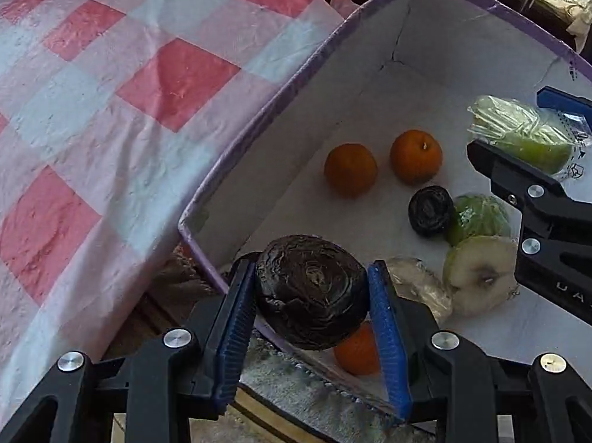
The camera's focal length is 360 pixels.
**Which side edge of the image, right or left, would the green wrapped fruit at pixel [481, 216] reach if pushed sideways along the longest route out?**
Left.

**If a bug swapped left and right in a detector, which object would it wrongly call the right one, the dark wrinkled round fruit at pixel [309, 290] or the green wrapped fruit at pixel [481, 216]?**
The dark wrinkled round fruit.

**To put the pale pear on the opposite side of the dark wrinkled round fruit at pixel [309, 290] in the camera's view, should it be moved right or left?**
Left.

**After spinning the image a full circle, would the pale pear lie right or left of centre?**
Right.

